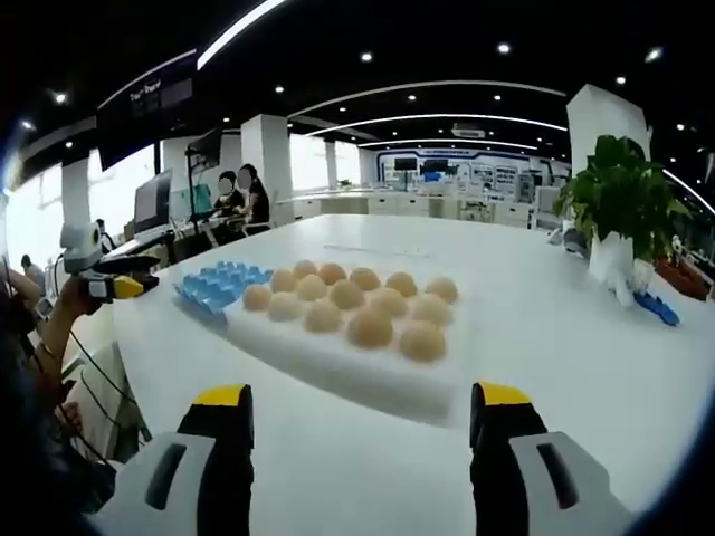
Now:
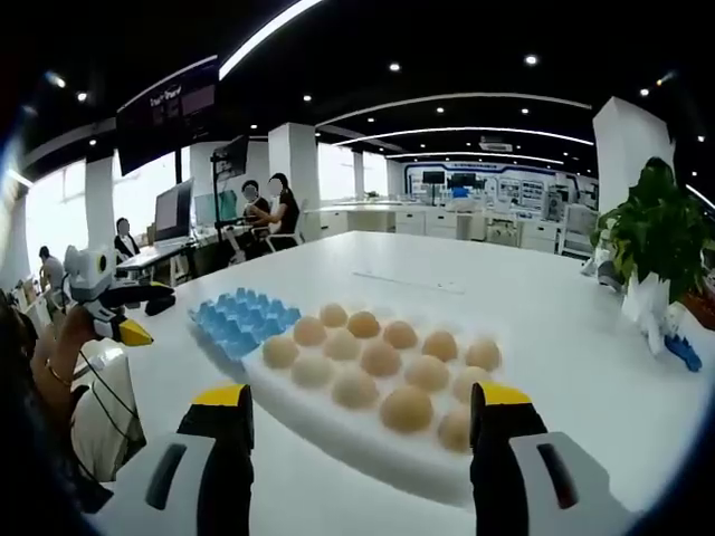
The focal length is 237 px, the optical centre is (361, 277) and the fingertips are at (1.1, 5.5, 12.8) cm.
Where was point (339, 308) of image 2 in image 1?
[311, 264]
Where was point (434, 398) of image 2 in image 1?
[395, 322]
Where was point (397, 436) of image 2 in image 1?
[361, 350]
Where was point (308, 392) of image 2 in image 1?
[282, 324]
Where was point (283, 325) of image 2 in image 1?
[260, 283]
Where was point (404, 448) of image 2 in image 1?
[369, 361]
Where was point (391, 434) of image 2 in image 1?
[356, 350]
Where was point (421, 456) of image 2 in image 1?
[385, 367]
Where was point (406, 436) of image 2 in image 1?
[369, 349]
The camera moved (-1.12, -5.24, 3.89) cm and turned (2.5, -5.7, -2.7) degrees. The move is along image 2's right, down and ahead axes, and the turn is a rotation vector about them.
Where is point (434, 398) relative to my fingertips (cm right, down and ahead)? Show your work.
Match in image 1: (395, 322)
Lens distortion: too large to triangulate
Depth: about 18.5 cm
Right of the camera: about 6.5 cm
Down from the camera: about 10.8 cm
From the fingertips = (right, down, depth) - fingertips = (6.5, 10.8, 18.5) - (1.1, 5.5, 12.8) = (5.4, 5.3, 5.7) cm
Between the fingers? no
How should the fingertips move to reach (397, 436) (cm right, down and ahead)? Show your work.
Match in image 1: (361, 350)
Lens distortion: too large to triangulate
Depth: about 15.5 cm
Right of the camera: about 2.8 cm
Down from the camera: about 12.5 cm
From the fingertips = (right, down, depth) - fingertips = (2.8, 12.5, 15.5) - (1.1, 5.5, 12.8) = (1.7, 7.0, 2.7) cm
Between the fingers? no
